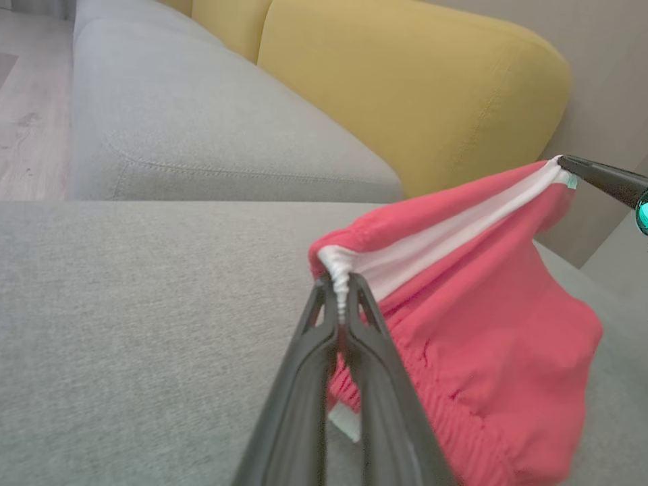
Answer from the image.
Query: Estimate how far from the lens point (463,118) is. Roughly is fine.
Result: Point (463,118) lies at roughly 0.65 metres from the camera.
Query: How much extra depth does point (48,267) have over point (54,406)? Roughly is fine.
Result: The depth gap between point (54,406) and the farther point (48,267) is 0.06 metres.
Query: What's the distance from my viewpoint to point (365,178)? Roughly is fine.
Result: Looking through the camera, point (365,178) is about 0.63 metres away.
Query: Depth to point (178,266), please. Roughly is fine.
Result: From where the picture was taken, point (178,266) is about 0.22 metres away.
Query: Give an estimate of the distance between point (463,118) and point (314,46). Roughly is fine.
Result: The segment joining point (463,118) and point (314,46) has a length of 0.64 metres.
Query: What's the camera depth reading for point (314,46)? Roughly is fine.
Result: In camera coordinates, point (314,46) has a depth of 1.07 metres.
